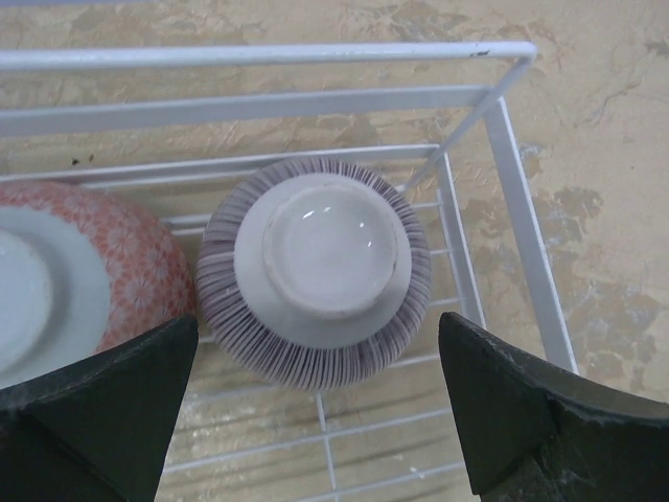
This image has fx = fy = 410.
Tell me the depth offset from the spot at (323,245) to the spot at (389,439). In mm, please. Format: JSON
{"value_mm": 89}

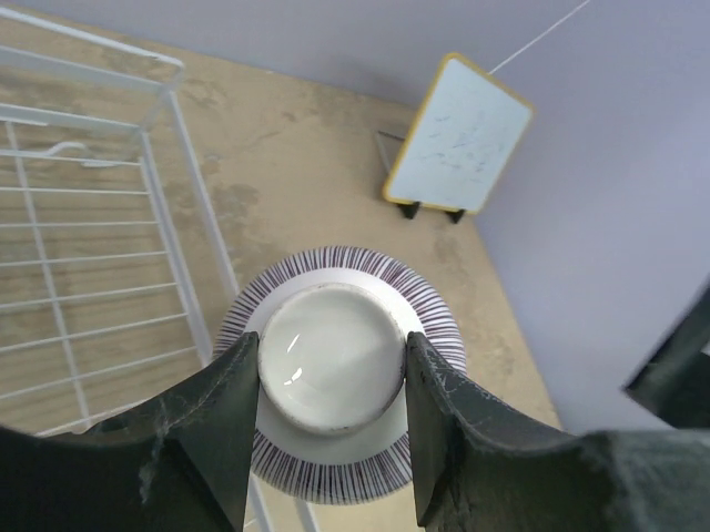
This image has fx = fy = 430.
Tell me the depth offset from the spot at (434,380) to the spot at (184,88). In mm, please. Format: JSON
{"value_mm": 368}

